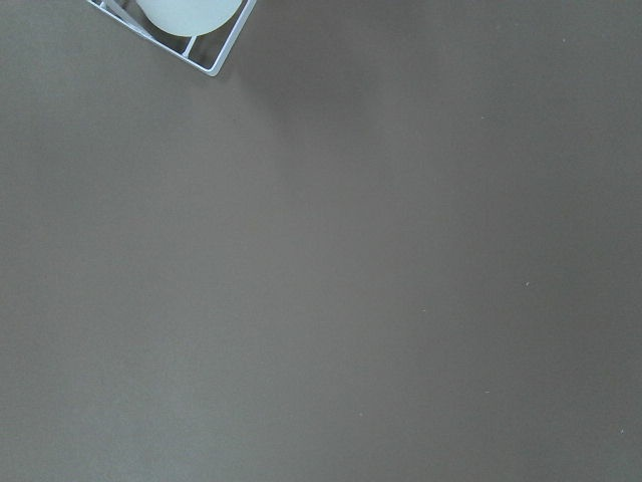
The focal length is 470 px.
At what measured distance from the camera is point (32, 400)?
1.380ft

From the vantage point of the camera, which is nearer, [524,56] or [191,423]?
[524,56]

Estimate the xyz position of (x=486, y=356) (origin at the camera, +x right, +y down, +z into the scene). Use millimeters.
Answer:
(145, 100, 409)

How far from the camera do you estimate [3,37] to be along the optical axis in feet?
1.292

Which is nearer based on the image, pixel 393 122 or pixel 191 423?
pixel 393 122

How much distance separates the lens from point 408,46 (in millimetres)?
388

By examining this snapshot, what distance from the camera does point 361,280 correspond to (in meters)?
0.405

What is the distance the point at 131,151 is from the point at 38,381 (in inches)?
8.84

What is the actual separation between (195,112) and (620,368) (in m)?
0.431

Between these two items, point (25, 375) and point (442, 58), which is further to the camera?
point (25, 375)

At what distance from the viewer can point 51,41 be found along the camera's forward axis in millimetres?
394

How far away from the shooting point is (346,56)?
0.390 metres

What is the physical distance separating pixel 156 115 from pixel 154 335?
19.2 cm

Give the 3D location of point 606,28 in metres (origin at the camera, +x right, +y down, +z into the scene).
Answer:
(0.237, -0.178, 0.384)

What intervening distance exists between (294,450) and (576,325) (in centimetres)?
27.2

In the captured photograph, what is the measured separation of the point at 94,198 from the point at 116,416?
196 millimetres

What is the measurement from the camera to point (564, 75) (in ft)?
1.272

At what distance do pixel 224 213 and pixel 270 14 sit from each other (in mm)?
171

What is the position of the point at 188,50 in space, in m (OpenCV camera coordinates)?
(-0.109, -0.158, 0.383)

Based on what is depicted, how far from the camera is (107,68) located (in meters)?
0.395

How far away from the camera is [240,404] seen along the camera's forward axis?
1.368 ft
